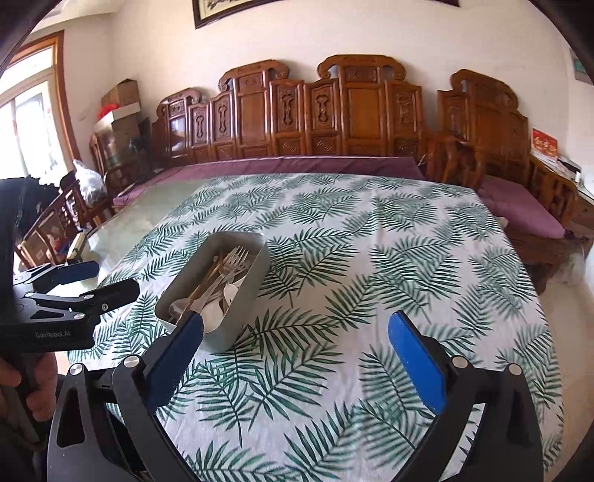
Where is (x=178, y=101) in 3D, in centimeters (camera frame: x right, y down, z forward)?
(-94.7, -119.7, 137.4)

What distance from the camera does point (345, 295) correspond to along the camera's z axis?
0.34 metres

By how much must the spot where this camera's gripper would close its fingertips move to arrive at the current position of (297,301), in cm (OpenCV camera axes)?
(0.2, 4.1, 21.1)

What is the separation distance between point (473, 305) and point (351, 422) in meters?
0.26

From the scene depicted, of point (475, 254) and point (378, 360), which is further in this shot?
point (475, 254)

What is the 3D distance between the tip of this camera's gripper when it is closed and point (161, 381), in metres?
0.08

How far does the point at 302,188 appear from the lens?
2.150 ft

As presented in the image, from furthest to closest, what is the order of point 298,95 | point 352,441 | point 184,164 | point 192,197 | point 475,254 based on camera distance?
point 184,164 → point 298,95 → point 192,197 → point 475,254 → point 352,441

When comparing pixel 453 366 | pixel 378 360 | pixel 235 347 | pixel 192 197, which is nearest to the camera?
pixel 453 366

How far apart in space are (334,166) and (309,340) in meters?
0.97

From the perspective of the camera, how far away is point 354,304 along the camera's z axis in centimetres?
32.3

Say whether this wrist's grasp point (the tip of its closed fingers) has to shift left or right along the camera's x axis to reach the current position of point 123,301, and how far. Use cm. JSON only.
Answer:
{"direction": "left", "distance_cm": 12.7}

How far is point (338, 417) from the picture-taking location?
0.655 ft

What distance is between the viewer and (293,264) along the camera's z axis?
0.41m

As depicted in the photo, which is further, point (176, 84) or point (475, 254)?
point (176, 84)

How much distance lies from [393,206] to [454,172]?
15.16 inches

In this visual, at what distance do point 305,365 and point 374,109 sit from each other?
1.32 m

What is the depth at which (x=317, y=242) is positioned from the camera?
17.62 inches

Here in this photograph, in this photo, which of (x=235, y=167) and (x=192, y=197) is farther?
(x=235, y=167)

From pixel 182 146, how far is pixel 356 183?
1.57 m

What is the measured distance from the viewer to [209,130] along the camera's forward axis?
56.41 inches

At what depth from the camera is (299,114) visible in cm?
121.5

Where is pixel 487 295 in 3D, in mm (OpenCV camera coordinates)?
(327, 78, 283)

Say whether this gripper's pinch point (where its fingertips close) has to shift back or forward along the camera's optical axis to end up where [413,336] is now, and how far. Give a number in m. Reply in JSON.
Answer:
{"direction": "back", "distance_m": 0.039}

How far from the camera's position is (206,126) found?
1.42 metres

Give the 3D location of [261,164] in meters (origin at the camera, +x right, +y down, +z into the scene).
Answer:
(-0.193, -0.492, 1.238)

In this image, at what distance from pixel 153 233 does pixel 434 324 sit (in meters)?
0.69
